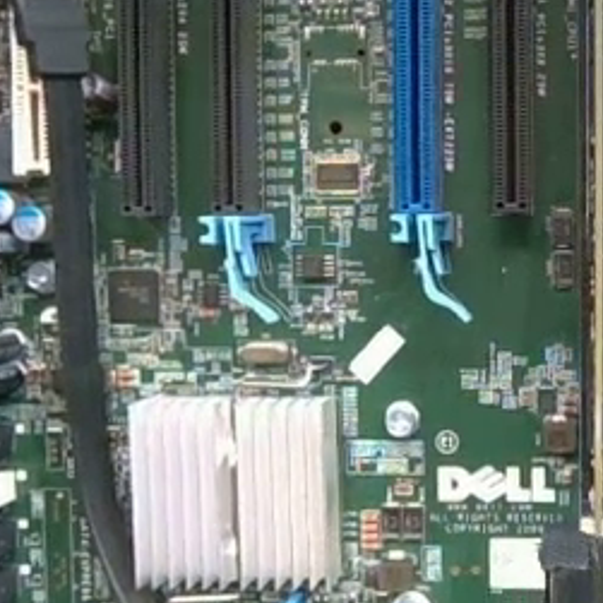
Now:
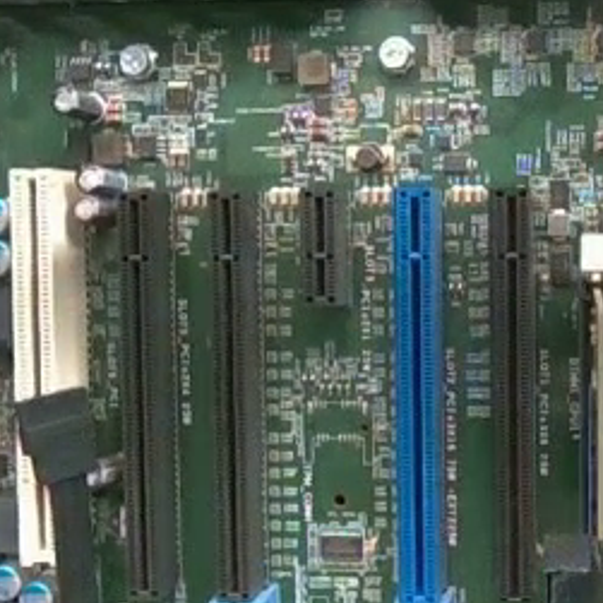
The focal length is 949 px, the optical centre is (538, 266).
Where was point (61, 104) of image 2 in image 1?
out of view
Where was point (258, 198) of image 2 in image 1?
out of view
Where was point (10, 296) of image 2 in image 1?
out of view
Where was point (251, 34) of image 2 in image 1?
out of view
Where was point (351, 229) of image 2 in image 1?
out of view
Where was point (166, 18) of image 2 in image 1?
out of view
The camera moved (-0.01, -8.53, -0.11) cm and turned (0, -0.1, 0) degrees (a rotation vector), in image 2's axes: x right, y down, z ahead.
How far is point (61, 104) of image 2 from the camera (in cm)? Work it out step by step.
Same point in image 1: out of view, so can't triangulate
Depth by eye: about 20.3 cm
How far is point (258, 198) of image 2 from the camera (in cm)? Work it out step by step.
Same point in image 1: out of view, so can't triangulate
Depth by eye: about 21.4 cm
